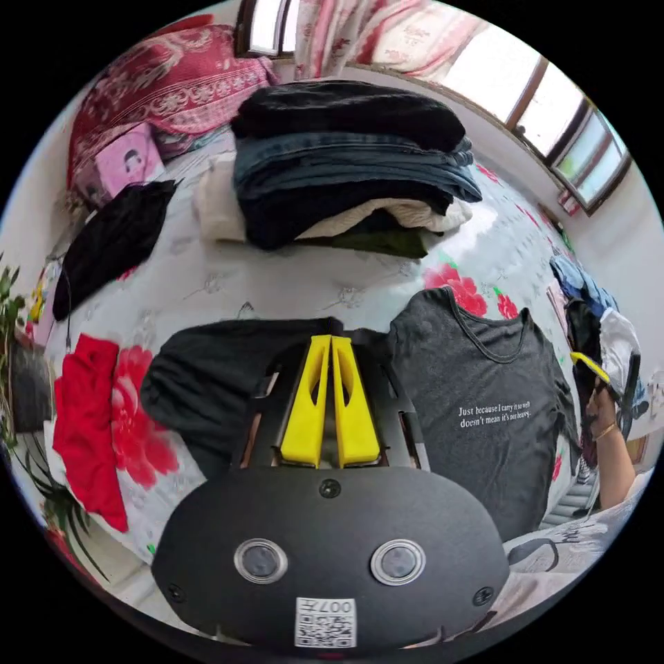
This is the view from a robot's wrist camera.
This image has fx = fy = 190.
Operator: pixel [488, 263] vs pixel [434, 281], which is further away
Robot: pixel [488, 263]
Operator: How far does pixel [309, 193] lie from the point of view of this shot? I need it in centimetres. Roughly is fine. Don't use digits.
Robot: twenty centimetres
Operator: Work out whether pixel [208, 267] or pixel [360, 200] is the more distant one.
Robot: pixel [208, 267]
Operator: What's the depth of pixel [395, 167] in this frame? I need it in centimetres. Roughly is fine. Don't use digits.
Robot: eighteen centimetres
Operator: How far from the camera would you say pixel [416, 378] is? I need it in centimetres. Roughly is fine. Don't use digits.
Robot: twenty-five centimetres
